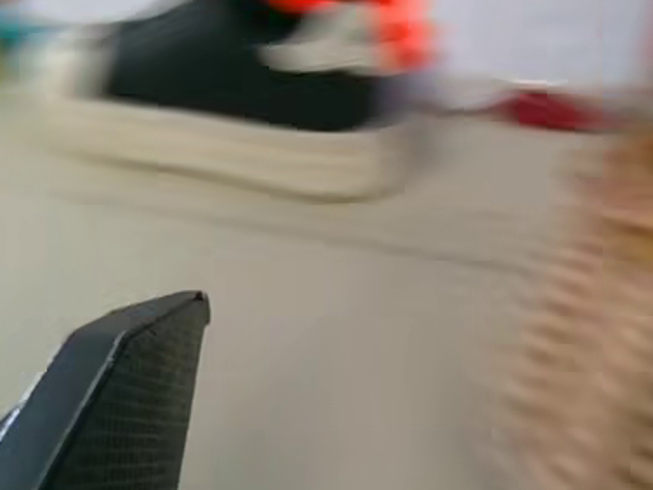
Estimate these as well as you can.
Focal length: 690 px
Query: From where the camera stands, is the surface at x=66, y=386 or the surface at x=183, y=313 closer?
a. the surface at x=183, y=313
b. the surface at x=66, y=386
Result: b
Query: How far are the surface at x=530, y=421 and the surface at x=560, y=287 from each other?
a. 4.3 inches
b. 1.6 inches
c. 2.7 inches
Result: b
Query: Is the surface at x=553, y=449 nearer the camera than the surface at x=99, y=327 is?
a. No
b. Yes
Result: a
